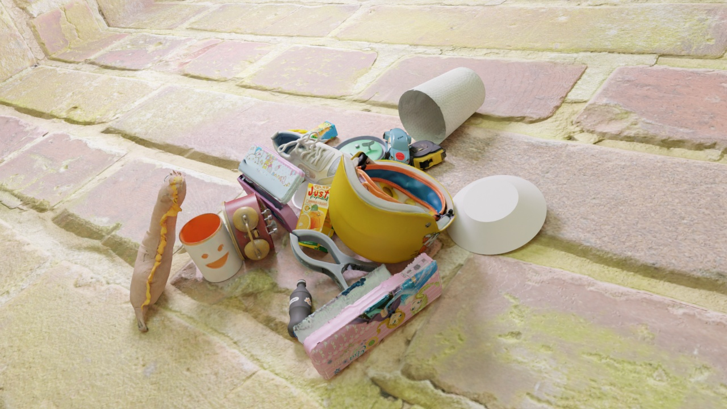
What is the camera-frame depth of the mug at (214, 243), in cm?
96.7
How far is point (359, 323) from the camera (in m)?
0.75
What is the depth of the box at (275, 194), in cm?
104.2
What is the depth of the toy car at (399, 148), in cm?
105.5
